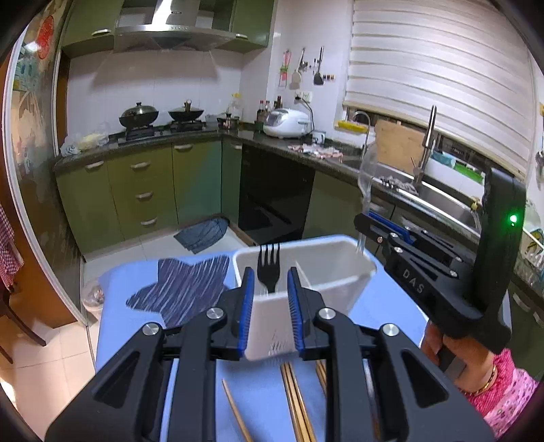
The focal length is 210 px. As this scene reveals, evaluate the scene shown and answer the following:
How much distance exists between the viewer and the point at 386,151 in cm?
107.2

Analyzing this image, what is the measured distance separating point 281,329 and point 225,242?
1.49 m

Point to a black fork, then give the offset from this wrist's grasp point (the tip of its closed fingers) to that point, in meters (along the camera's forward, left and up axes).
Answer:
[269, 268], offset (0.091, 0.000, -0.014)

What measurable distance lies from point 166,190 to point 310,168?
3.442ft

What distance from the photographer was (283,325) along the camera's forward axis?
195 mm

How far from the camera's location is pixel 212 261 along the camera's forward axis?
0.41 m

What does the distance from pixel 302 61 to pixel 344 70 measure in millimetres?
396

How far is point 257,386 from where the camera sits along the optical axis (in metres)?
0.21

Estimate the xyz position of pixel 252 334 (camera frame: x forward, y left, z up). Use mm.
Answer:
(192, 18, -113)

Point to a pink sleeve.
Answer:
(492,398)

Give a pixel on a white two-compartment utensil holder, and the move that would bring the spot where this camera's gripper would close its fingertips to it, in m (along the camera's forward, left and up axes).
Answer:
(326, 272), offset (0.122, -0.072, -0.027)

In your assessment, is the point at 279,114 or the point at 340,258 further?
the point at 279,114

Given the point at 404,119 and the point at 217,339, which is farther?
the point at 404,119

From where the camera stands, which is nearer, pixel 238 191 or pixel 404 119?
pixel 404 119

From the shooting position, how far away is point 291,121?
50.78 inches

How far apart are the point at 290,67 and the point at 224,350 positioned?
6.426ft

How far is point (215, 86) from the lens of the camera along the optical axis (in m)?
1.70

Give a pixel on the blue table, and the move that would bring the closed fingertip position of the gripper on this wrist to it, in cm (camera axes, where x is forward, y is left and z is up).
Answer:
(118,327), offset (11.0, 24.4, -13.3)

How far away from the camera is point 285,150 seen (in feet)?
3.36

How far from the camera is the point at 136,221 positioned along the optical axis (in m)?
1.33

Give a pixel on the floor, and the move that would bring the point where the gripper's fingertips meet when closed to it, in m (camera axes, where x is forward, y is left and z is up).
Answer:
[164,246], offset (1.359, 0.823, -0.146)

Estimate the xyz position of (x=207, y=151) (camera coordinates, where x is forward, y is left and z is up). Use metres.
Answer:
(1.456, 0.463, 0.537)
